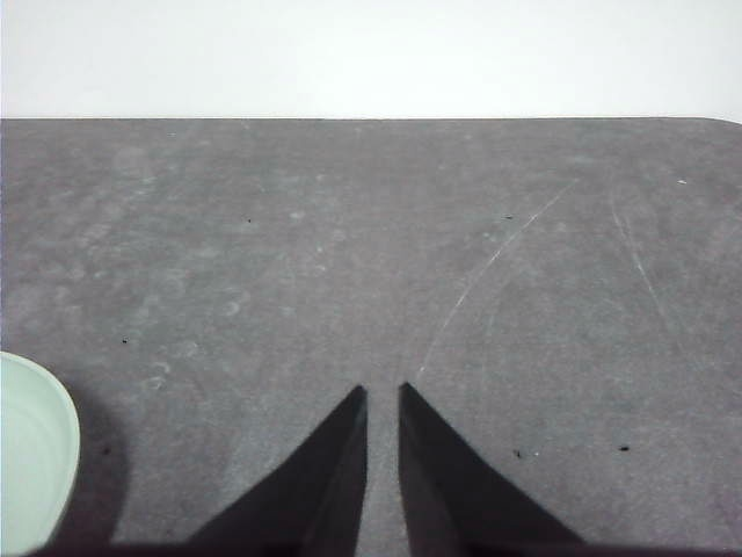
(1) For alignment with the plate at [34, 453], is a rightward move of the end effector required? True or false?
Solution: false
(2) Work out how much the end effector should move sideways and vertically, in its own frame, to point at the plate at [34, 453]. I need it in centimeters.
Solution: left 16.0cm, down 9.0cm
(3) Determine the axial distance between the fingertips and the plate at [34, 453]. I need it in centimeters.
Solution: 9.1cm
